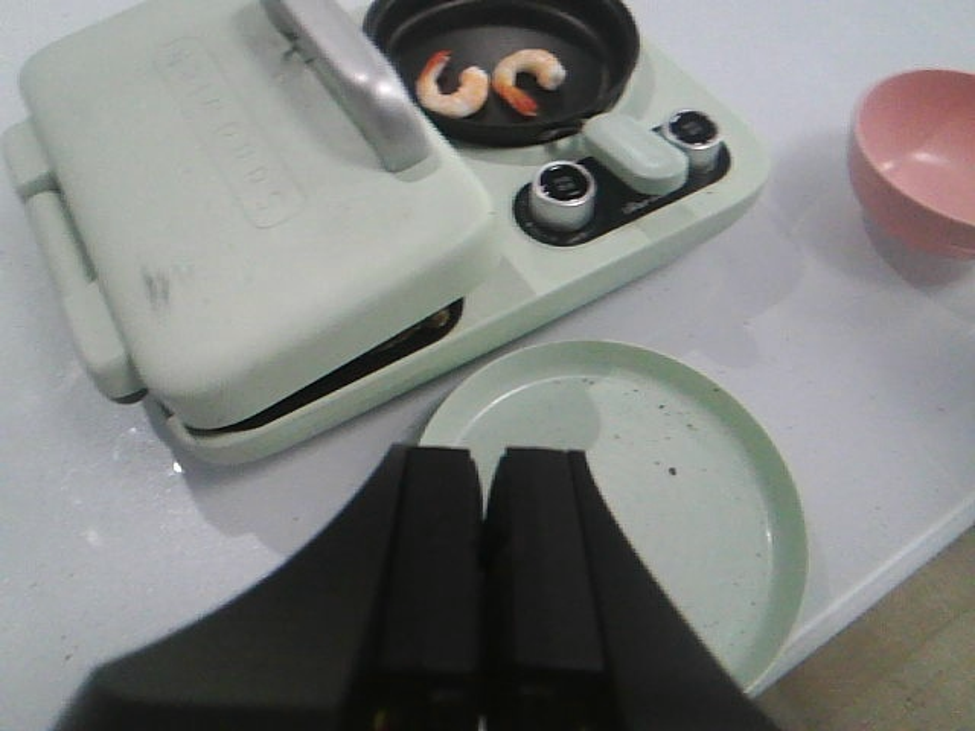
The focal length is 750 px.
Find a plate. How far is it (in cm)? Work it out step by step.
Position in the image: (692, 475)
Opposite edges: (498, 359), (801, 590)
Apparent size = √((801 - 498)² + (590 - 359)²) = 381 px
Real size ≈ 17.6 cm
Distance from the camera = focal length × real size / apparent size = 750 × 17.6 / 381 = 34.6 cm
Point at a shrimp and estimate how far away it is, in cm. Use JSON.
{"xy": [537, 61], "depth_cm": 46.2}
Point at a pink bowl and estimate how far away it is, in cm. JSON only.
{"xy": [911, 140], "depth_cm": 49.5}
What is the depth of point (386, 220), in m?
0.317
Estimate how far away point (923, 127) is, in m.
0.496
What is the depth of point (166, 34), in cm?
39.7
